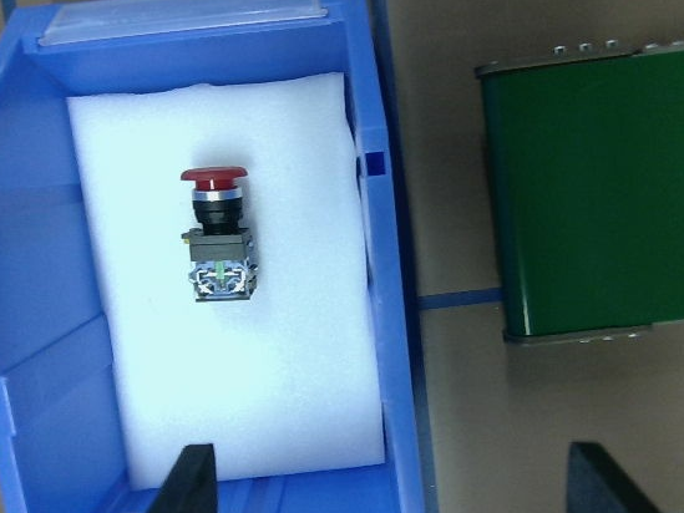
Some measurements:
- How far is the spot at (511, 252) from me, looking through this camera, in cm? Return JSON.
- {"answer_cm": 32.8}
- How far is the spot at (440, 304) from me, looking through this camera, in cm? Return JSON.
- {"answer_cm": 39.9}
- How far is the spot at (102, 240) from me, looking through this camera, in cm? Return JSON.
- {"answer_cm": 36.9}
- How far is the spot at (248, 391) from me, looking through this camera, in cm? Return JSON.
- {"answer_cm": 38.1}
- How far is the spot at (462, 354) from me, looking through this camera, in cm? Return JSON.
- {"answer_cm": 40.6}
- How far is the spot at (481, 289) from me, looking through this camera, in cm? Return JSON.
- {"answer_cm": 39.8}
